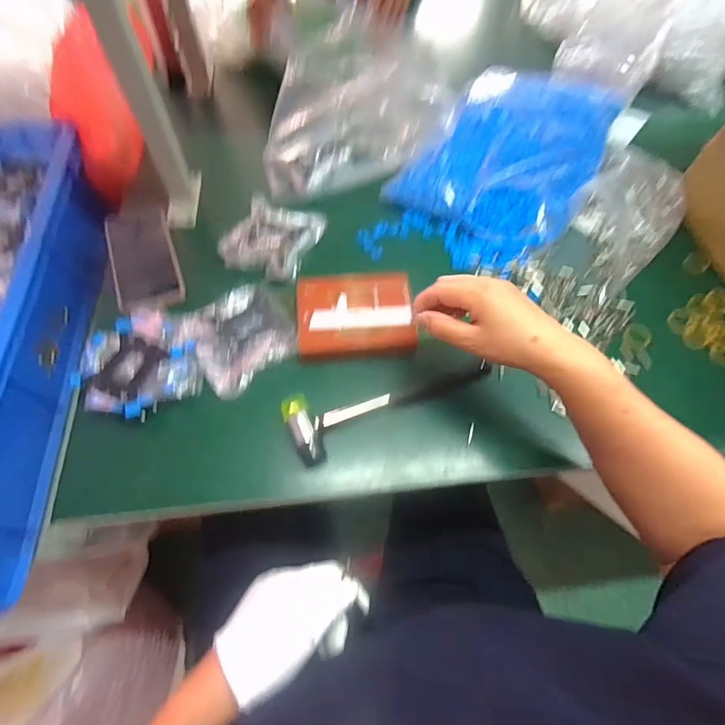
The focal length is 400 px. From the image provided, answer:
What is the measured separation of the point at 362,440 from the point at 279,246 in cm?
27.8

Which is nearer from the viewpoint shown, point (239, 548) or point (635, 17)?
point (239, 548)

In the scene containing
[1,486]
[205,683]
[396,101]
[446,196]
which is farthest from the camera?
[396,101]

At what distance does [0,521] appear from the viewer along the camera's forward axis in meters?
0.41

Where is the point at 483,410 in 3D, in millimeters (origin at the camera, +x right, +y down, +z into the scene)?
(142, 57, 473)

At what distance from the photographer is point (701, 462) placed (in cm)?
32.2

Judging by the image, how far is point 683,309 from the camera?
1.784 ft

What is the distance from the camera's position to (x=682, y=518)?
321 millimetres

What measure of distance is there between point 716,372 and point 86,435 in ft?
2.53

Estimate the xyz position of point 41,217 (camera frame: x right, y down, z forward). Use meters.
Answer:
(-0.414, -0.188, 0.519)

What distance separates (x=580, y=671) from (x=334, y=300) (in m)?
0.39

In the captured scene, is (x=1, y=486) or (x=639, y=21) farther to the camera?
(x=639, y=21)

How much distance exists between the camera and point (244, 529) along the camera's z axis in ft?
1.94

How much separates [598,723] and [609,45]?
3.129 feet

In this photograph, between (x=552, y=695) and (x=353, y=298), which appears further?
(x=353, y=298)

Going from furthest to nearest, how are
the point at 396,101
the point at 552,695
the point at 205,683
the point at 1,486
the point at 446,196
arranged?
the point at 396,101 > the point at 446,196 > the point at 1,486 > the point at 205,683 > the point at 552,695

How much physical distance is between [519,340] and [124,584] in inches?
28.47

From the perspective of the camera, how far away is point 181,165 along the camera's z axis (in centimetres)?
55.0

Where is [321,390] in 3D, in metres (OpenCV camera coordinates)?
(-0.048, 0.033, 0.471)

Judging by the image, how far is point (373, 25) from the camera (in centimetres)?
69.2

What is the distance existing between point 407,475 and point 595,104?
0.62 metres

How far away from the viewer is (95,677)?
709mm

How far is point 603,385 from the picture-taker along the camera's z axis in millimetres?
335
